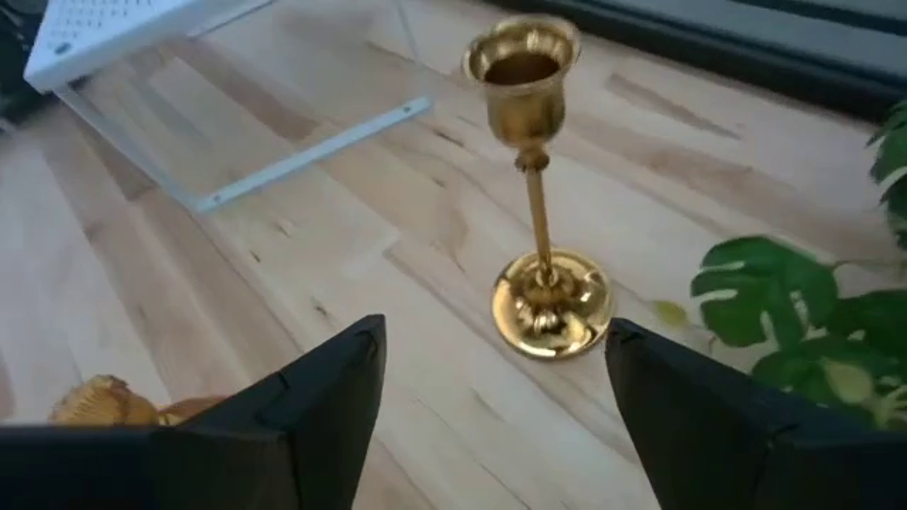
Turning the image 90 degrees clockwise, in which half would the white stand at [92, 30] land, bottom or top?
top
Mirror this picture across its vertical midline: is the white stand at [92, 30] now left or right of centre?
right
